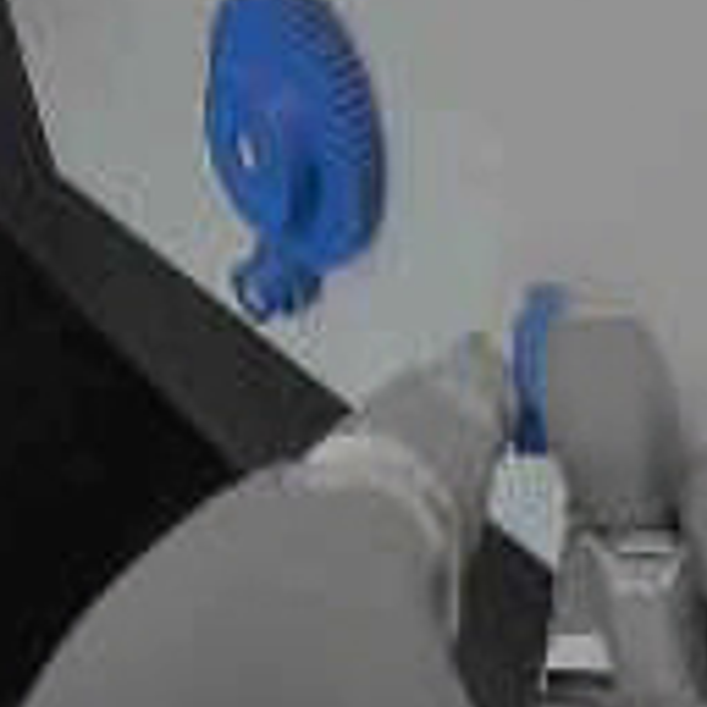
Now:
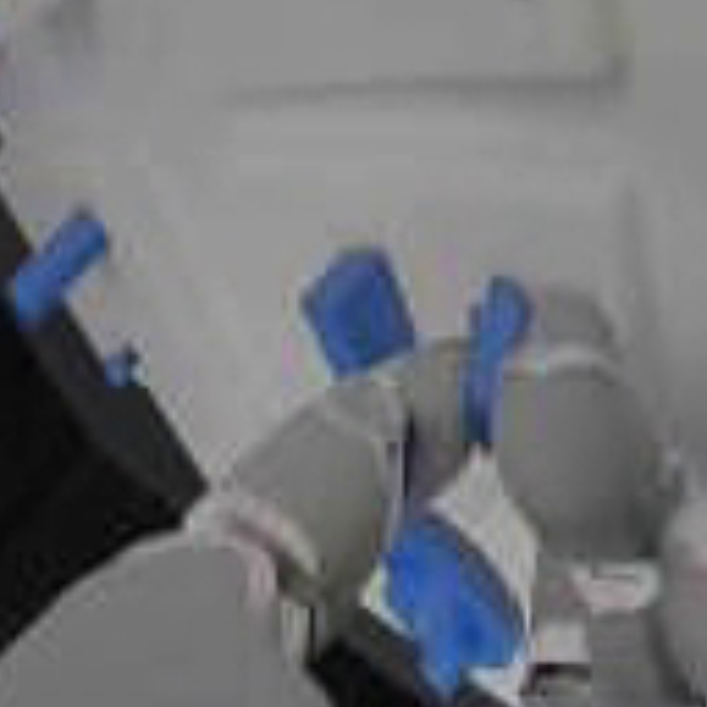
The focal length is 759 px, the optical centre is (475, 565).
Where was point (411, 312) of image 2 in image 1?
out of view
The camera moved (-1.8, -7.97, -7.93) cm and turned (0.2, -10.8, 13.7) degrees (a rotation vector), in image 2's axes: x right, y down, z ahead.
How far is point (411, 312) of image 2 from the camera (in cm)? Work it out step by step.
In image 1: out of view, so can't triangulate
Depth: about 17.1 cm
